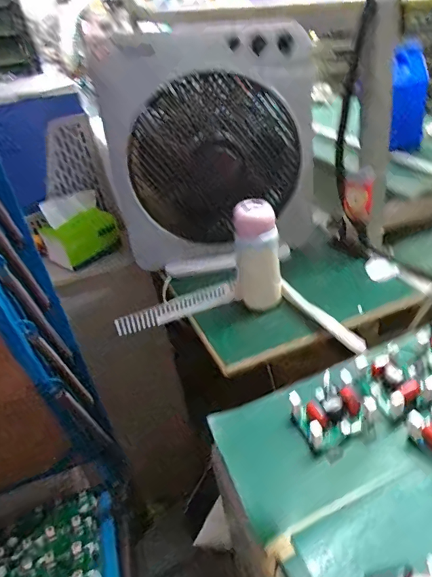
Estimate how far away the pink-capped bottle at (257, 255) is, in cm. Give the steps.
Opposite edges: (254, 198), (259, 311)
True span ~ 18.5 cm
Span in the image = sqrt((259 - 254)**2 + (311 - 198)**2) = 113 px
Focal length ~ 450 px
Distance from the camera = focal length * true span / span in the image = 450 * 18.5 / 113 = 73.7 cm
